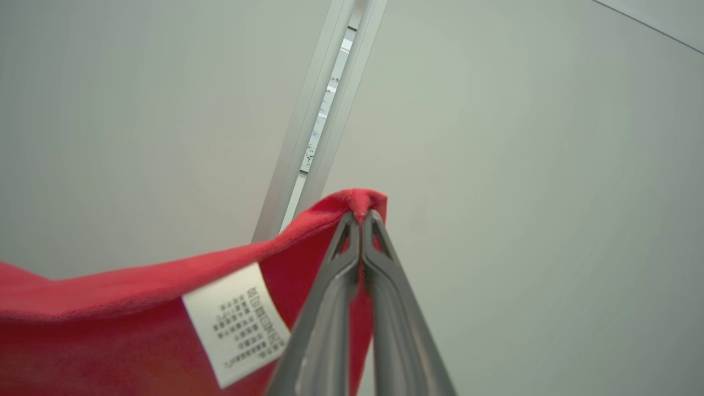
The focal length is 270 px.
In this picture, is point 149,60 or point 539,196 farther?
point 539,196

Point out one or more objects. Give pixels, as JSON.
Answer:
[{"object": "label", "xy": [236, 322]}]

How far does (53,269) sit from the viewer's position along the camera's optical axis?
1.335ft

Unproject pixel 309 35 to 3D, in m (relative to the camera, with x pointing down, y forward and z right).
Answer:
(-0.275, 0.458, -0.071)

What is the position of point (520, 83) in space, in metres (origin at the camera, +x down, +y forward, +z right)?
(-0.208, 0.491, 0.310)

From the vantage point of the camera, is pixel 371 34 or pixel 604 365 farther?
pixel 604 365

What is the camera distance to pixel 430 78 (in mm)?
479

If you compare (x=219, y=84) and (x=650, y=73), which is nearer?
(x=219, y=84)

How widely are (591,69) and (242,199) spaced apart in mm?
687

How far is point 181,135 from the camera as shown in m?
0.440

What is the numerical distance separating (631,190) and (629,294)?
8.26 inches

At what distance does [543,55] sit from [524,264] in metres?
0.389

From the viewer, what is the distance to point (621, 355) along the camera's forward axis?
0.524 meters

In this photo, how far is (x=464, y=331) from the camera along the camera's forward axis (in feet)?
1.605

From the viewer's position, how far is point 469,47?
482mm

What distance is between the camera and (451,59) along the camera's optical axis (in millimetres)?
481

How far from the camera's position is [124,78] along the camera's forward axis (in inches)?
16.91

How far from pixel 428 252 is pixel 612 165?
40.1cm
